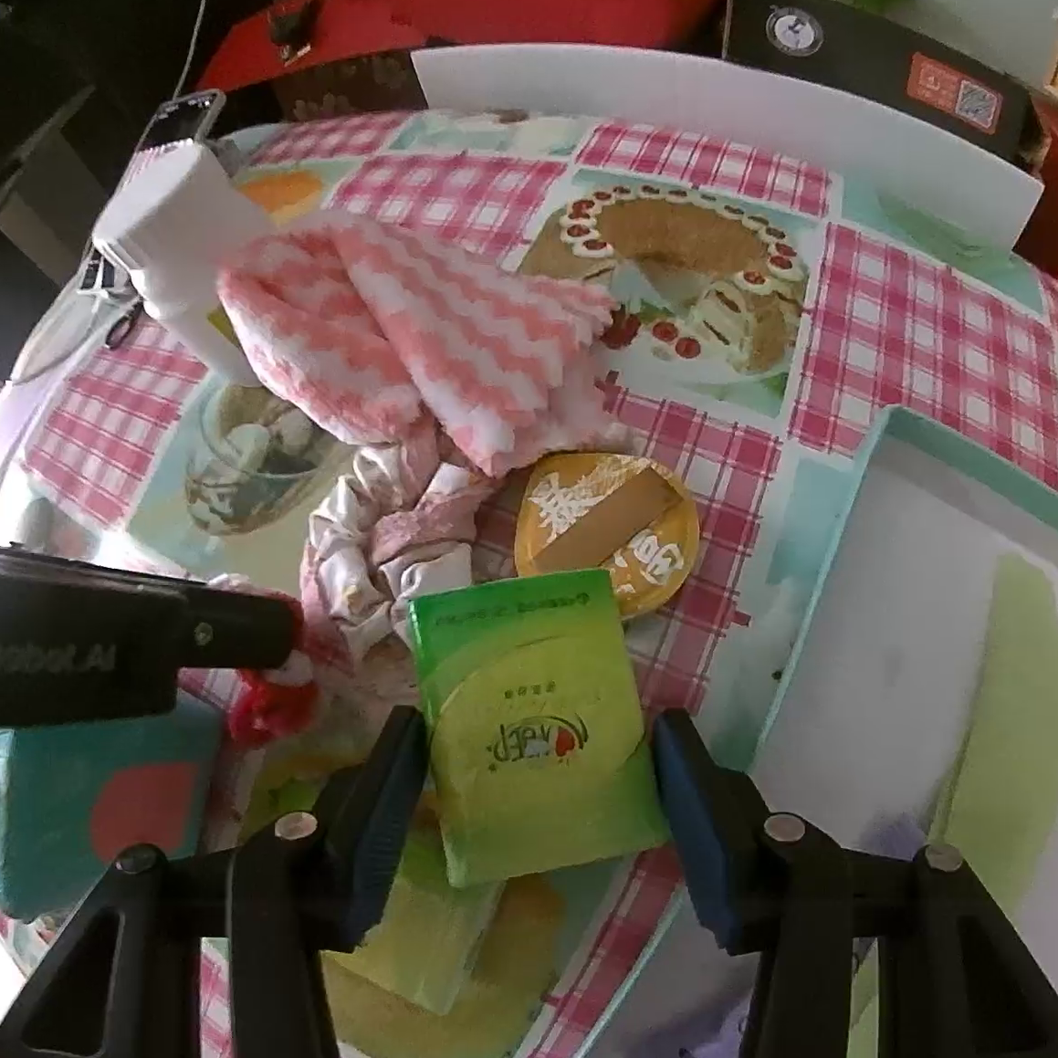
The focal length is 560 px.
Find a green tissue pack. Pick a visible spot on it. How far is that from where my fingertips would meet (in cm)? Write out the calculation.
Where the fingertips would meet: pixel (538, 725), depth ~ 12.9 cm
Green tissue pack: pixel (535, 725), depth ~ 11.1 cm
Forward = object depth - fingertip depth = 11.1 - 12.9 = -1.8 cm
Right of the fingertips ~ -0.1 cm
Down from the fingertips ~ -0.5 cm
Distance = sqrt(forward**2 + right**2 + down**2) = sqrt((-1.8)**2 + (-0.1)**2 + (-0.5)**2) = 1.9 cm
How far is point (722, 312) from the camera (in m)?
0.183
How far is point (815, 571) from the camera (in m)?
0.152
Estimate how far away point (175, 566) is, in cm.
19.0
